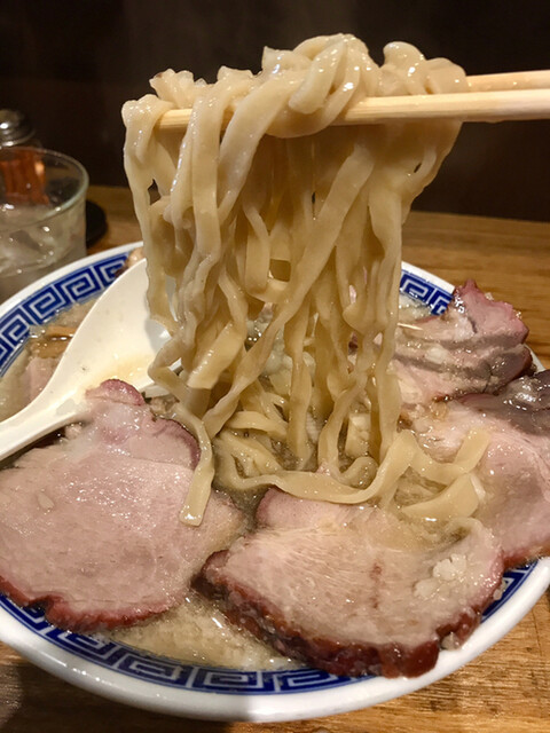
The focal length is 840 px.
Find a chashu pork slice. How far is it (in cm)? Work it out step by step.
Position in the image: (352, 585)
Edges: (203, 572), (489, 599)
Size in the image = sqrt((489 - 203)**2 + (599 - 572)**2) = 287 px
Actual size ~ 8.5 cm
Distance = focal length * actual size / size in the image = 840 * 8.5 / 287 = 24.9 cm
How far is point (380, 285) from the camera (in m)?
0.256
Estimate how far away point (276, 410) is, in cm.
30.5
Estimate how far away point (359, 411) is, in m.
0.307
